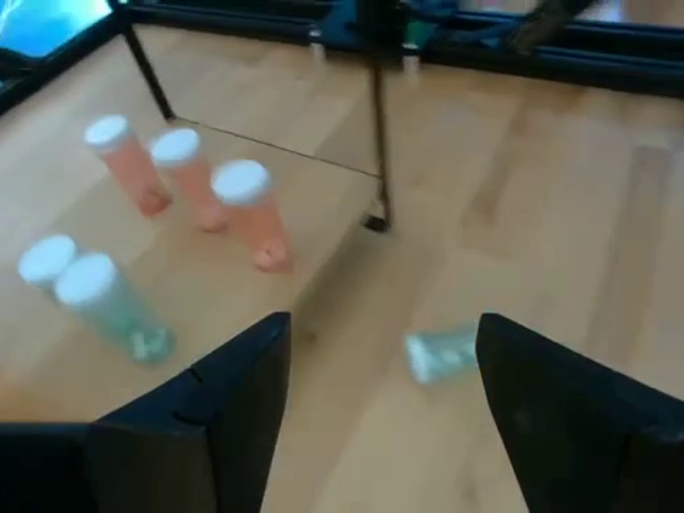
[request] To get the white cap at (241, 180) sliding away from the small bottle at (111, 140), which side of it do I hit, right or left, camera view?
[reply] left
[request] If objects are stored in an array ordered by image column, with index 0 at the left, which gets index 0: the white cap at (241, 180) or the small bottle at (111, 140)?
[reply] the small bottle
